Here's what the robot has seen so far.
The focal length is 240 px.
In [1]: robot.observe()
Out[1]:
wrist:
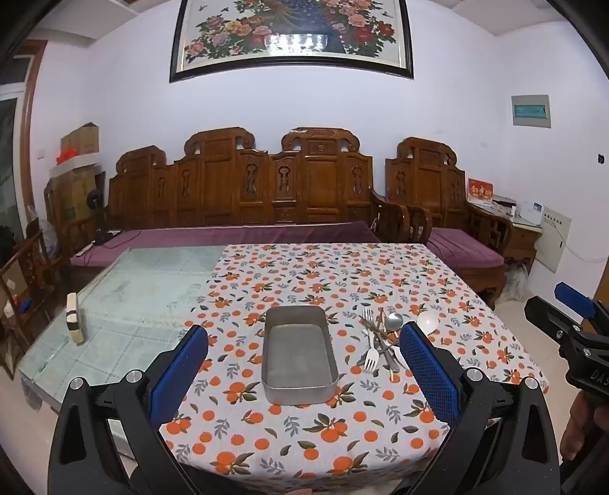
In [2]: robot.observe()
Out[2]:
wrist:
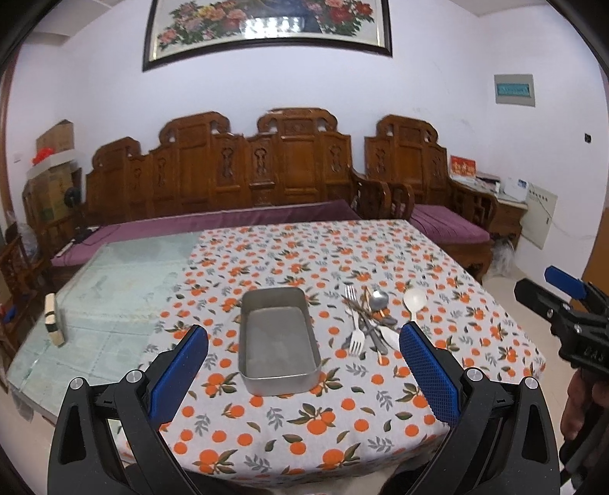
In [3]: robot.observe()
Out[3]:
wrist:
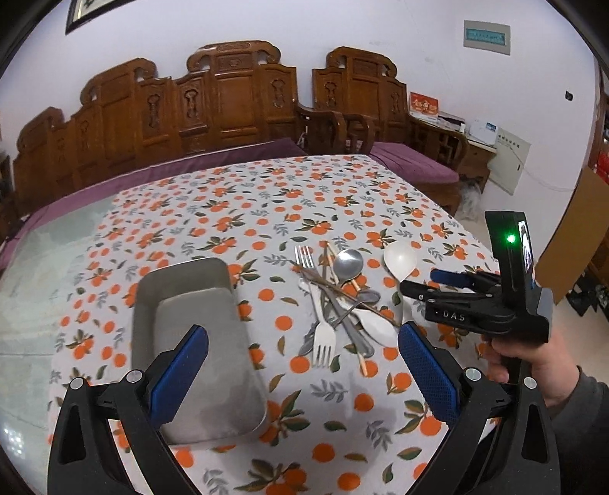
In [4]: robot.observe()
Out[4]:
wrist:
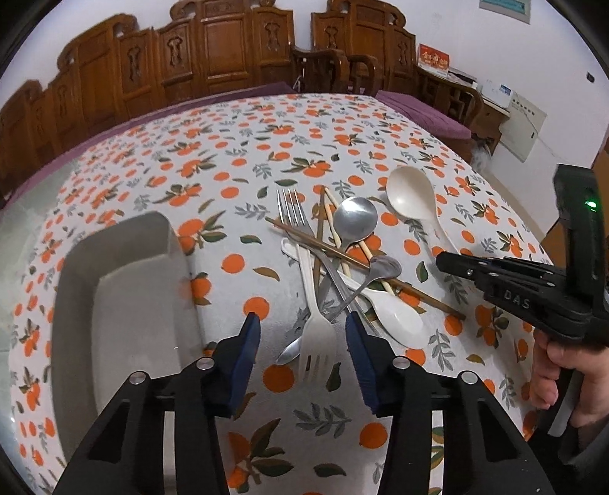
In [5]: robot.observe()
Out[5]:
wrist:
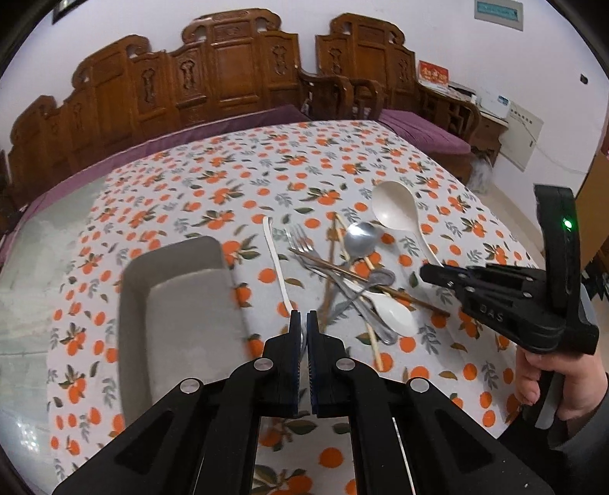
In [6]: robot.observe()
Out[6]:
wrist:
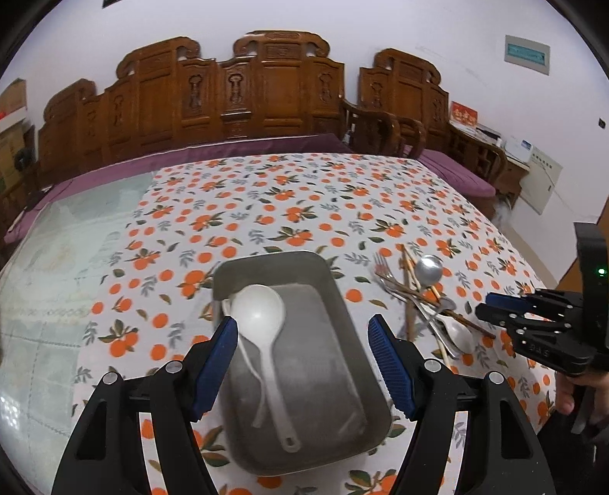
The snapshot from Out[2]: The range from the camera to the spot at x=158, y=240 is 81.2 centimeters.
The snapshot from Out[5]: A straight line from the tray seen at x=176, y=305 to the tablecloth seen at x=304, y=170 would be 32.6 centimeters long.
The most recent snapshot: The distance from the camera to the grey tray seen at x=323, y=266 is 25.8 centimeters.
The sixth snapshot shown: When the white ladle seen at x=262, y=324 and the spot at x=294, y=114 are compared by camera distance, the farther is the spot at x=294, y=114.
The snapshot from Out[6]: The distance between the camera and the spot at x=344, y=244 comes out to 36.2 centimeters.
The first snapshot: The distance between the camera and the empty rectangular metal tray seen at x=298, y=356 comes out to 42.6 centimeters.
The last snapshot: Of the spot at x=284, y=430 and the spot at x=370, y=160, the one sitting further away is the spot at x=370, y=160.
